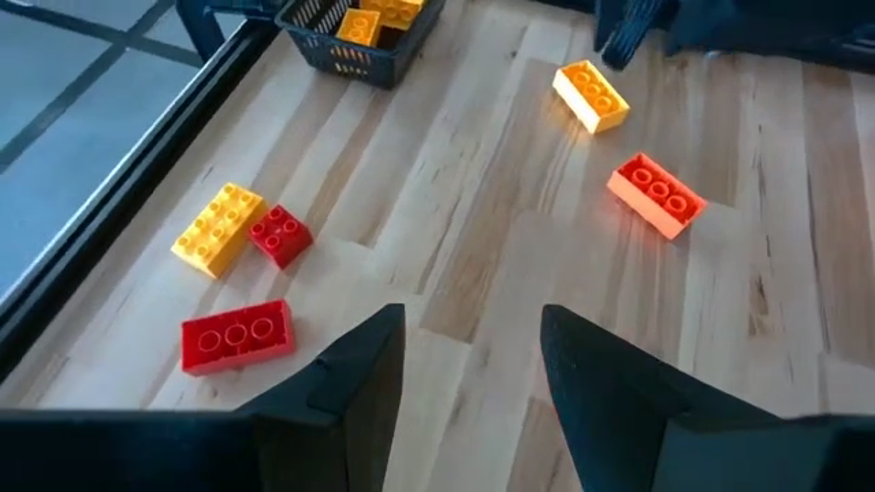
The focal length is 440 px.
Going sideways, which direction moves the gripper away from the small red block seen at x=280, y=233: right or left?
=> right
Measured from the camera's view, what's the offset of the yellow block seen at x=216, y=227 from the small red block seen at x=280, y=233 in left/right, up/down and forward/back? Report lengths in centimeters.
=> 4.5 centimeters to the left, 0.4 centimeters up, 0.3 centimeters back
